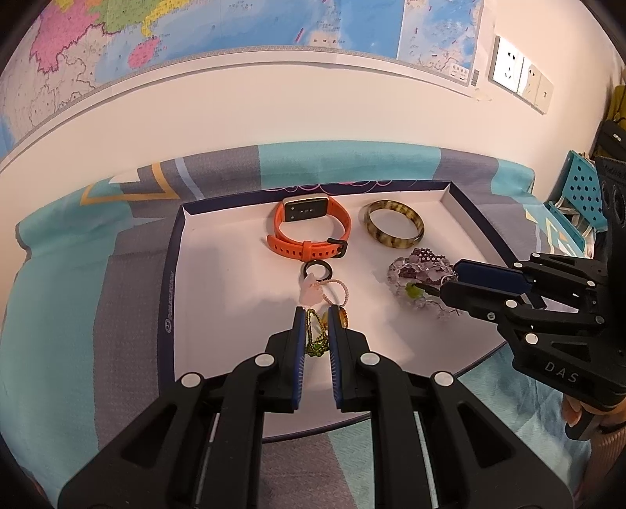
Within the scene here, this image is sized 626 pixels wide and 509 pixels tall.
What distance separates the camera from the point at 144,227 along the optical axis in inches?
8.04

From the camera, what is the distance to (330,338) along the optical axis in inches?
3.76

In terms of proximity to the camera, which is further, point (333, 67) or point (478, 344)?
point (333, 67)

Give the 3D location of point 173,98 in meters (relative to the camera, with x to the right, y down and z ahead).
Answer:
(-0.145, -0.158, 0.177)

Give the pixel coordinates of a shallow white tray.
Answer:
(172, 298)

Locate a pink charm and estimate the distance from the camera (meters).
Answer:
[309, 292], 0.168 meters

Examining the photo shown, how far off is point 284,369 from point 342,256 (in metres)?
0.130

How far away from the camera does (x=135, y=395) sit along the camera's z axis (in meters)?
0.106

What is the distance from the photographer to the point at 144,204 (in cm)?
22.8

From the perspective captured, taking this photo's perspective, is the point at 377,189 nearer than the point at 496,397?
No

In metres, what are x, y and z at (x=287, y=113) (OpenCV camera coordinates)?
(-0.030, -0.151, 0.231)

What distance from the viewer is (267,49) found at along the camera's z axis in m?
0.171

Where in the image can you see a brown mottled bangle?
[395,243]

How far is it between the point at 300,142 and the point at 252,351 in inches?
8.66

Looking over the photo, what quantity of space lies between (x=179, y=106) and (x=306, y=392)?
10.95 inches

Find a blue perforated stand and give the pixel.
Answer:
(583, 196)

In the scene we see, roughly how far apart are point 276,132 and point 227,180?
0.076m

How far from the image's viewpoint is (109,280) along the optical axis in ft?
0.520

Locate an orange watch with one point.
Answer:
[309,235]

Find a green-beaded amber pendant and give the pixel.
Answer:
[315, 341]

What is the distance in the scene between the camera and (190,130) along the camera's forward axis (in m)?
0.210

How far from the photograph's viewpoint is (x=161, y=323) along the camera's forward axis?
117 millimetres
